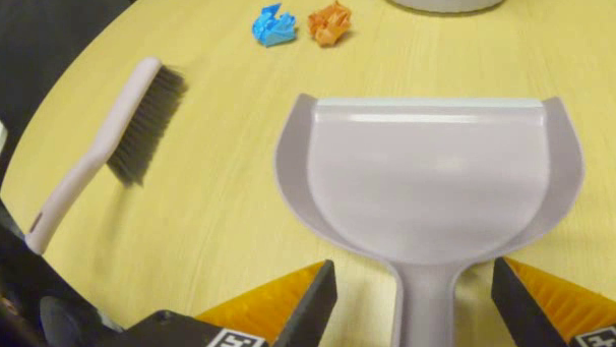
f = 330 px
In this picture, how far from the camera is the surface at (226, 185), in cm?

approx. 26.9 centimetres

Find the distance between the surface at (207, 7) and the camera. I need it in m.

approx. 0.467 metres

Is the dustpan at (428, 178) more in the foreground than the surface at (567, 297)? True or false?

false

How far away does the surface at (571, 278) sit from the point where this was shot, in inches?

approx. 6.0 inches

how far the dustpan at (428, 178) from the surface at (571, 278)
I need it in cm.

approx. 12.6 centimetres

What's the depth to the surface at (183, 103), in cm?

approx. 34.3 centimetres

